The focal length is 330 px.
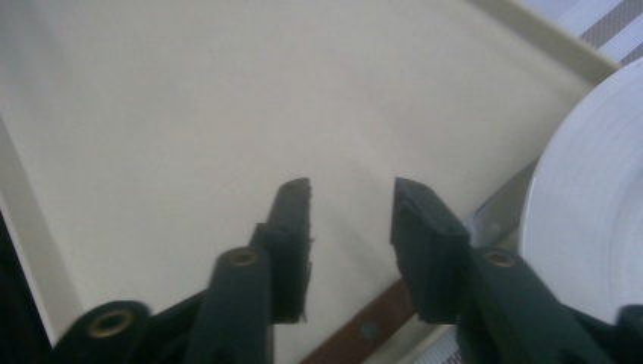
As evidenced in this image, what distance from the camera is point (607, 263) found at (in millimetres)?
113

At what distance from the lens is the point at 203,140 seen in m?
0.18

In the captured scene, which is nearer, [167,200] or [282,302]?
[282,302]

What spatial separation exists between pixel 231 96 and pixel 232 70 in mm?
17

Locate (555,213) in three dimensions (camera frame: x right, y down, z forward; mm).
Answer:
(82, 11, 114)

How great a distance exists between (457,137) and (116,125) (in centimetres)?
18.7

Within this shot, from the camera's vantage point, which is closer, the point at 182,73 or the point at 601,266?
the point at 601,266

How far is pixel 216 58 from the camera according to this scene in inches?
7.68

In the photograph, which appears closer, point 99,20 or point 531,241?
point 531,241

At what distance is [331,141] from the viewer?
0.548ft

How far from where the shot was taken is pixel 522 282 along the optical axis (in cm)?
6.1

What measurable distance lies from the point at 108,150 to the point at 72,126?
33 mm

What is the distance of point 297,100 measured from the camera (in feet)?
0.58

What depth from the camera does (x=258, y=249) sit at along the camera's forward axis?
0.07 meters

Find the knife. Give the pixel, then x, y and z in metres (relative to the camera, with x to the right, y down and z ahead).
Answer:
(357,335), at (0.015, 0.064, 0.136)

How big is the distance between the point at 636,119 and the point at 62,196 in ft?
0.87

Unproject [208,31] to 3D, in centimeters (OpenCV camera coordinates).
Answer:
(-7.0, -9.3, 20.3)

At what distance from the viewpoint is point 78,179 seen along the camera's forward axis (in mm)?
180
